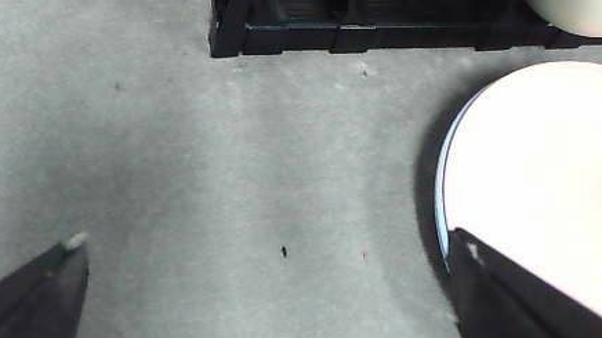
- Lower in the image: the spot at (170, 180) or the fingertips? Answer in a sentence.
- The fingertips are lower in the image.
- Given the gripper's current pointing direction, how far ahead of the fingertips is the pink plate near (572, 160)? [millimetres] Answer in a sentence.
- Along where the gripper points, the separation between its tips and the pink plate near (572, 160) is 241 millimetres.
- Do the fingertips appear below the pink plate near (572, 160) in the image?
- Yes.
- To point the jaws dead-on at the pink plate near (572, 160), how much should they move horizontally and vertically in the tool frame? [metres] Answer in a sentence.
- To center the pink plate near (572, 160) on the tool axis, the gripper moves 0.183 metres right and 0.098 metres down.
